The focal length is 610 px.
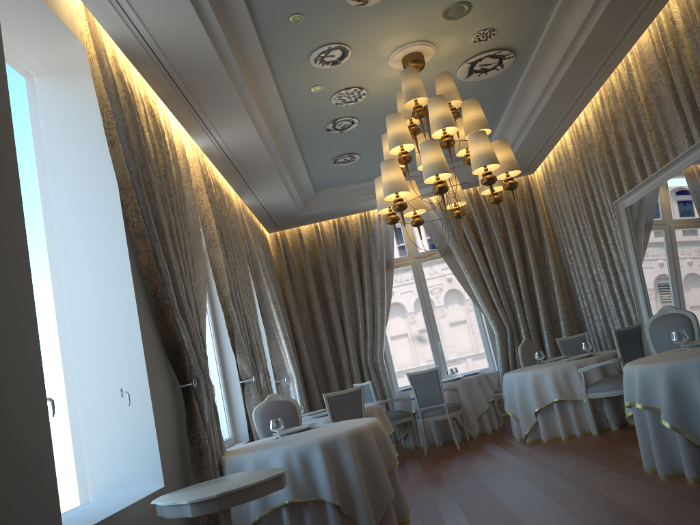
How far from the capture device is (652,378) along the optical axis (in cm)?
454

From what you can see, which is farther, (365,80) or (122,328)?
(365,80)

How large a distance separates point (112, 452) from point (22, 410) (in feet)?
5.42

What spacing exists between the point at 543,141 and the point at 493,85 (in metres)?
2.18

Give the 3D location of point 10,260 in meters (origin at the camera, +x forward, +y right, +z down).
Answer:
(2.96, -1.66, -0.01)

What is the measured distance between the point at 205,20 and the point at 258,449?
11.0 feet

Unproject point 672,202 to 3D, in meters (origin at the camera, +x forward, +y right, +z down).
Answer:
(6.39, 3.40, -0.63)

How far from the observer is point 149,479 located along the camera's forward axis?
4238 millimetres

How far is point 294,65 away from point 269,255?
4.83 metres

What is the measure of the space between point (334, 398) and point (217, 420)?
181 cm

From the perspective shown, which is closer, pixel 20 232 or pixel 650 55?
pixel 20 232

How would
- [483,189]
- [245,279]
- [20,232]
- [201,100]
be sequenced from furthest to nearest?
[245,279] > [483,189] > [201,100] > [20,232]

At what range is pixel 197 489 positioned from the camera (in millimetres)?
3718

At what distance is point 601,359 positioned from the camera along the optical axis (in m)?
7.13

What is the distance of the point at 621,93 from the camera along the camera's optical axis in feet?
24.6

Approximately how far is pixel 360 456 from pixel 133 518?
1754mm

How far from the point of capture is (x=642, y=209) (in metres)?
7.07

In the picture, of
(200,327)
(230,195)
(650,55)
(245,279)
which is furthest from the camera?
(230,195)

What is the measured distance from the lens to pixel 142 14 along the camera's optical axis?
172 inches

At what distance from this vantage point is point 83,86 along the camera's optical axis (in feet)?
15.7

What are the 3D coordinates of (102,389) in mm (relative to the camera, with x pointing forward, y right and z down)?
(4362, -1783, 917)

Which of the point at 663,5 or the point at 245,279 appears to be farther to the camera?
the point at 245,279

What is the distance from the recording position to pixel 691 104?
19.9 feet
